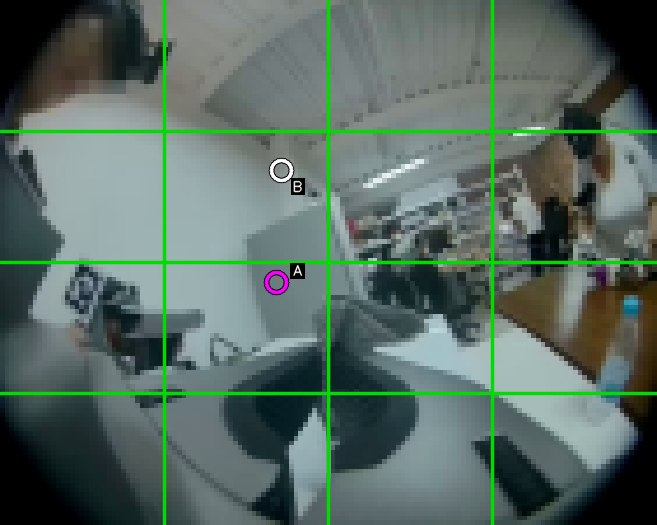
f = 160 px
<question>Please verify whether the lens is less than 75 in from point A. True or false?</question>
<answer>true</answer>
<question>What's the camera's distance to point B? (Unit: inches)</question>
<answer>69.8</answer>
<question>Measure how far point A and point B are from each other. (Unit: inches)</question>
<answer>60.7</answer>
